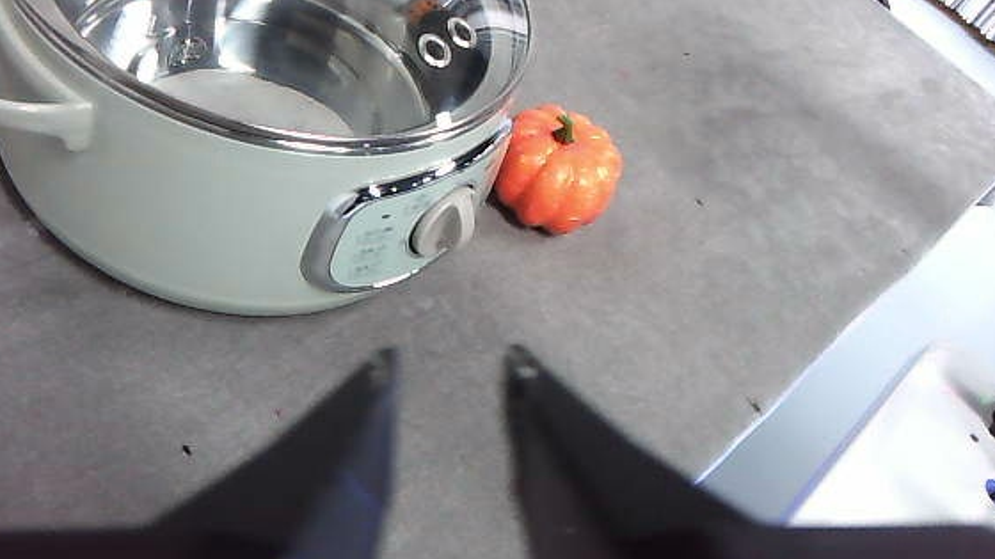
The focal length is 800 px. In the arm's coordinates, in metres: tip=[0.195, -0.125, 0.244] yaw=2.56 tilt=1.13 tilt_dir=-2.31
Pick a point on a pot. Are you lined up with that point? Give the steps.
Pot: at (192, 192)
Spot straight below the gripper: below the picture
Error right in the picture: about -0.062 m
Error up in the picture: about 0.151 m
Picture right, in the arm's axes = (cos(yaw), sin(yaw)) = (cos(2.56), sin(2.56)) = (-0.836, 0.549)
Picture up, in the arm's axes = (-sin(yaw), cos(yaw)) = (-0.549, -0.836)
Move = error right * picture right + error up * picture up = -0.062 * (-0.836, 0.549) + 0.151 * (-0.549, -0.836) = (-0.031, -0.160) m
Goal = tip + move = (0.195, -0.125) + (-0.031, -0.160) = (0.164, -0.285) m
Distance to move = sqrt((-0.031)^2 + (-0.160)^2) = 0.163 m
Lined up (within 0.02 m)? 0.163 >= 0.02, so no
